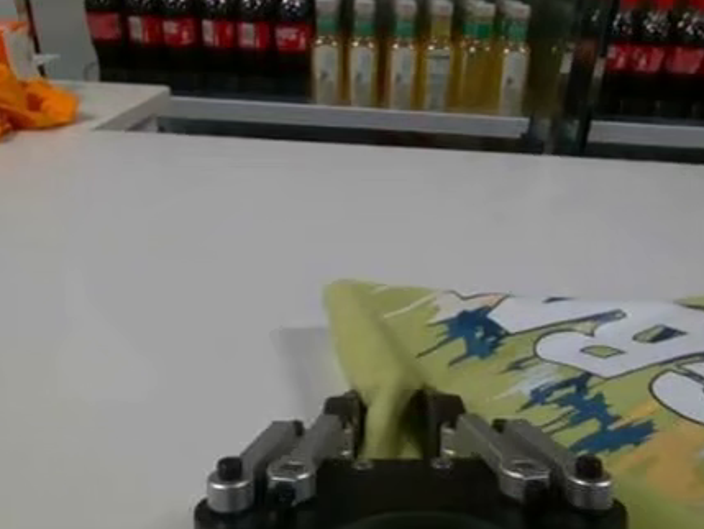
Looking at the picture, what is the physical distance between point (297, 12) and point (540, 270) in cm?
82.3

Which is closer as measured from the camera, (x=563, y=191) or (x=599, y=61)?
(x=563, y=191)

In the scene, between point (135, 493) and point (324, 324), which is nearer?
point (135, 493)

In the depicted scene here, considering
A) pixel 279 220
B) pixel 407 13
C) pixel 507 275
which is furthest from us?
pixel 407 13

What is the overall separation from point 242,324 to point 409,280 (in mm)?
108

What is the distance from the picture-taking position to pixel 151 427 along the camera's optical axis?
0.709 ft

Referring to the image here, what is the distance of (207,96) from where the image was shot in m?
1.051

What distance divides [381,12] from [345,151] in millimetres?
593

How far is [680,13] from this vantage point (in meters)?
1.006

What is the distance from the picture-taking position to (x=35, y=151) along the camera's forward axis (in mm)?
517

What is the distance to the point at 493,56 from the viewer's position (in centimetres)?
102.8

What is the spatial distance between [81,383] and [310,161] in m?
0.338

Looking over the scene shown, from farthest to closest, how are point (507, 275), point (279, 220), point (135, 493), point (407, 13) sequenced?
point (407, 13) → point (279, 220) → point (507, 275) → point (135, 493)

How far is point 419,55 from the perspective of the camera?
3.378 ft

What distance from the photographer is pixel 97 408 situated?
0.224m

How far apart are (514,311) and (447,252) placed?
0.090 meters

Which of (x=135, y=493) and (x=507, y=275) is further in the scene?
(x=507, y=275)

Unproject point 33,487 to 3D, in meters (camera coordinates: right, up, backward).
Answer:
(-0.112, -0.078, -0.188)

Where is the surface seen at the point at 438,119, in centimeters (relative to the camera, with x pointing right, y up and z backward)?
(16.8, 27.8, -104.5)

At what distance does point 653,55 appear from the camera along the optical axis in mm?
1011

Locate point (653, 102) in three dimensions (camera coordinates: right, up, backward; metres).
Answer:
(0.593, 0.316, -1.055)

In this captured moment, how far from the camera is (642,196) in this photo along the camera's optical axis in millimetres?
490

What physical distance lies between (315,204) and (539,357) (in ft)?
0.761
